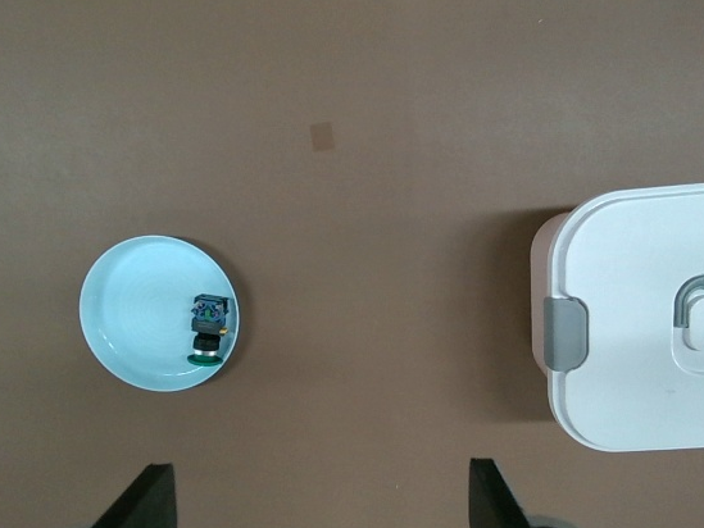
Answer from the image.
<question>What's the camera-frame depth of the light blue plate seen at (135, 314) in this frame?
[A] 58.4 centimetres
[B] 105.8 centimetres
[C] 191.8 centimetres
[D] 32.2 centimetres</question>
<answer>A</answer>
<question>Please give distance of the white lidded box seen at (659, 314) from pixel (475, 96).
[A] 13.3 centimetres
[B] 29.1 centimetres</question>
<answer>B</answer>
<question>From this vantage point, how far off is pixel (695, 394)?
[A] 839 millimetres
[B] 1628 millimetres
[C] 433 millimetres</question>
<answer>C</answer>
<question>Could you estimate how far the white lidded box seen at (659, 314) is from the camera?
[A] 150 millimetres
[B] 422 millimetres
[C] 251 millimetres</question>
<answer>B</answer>
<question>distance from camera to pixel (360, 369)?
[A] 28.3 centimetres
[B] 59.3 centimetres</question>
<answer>B</answer>
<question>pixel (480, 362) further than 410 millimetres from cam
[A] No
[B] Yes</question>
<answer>B</answer>
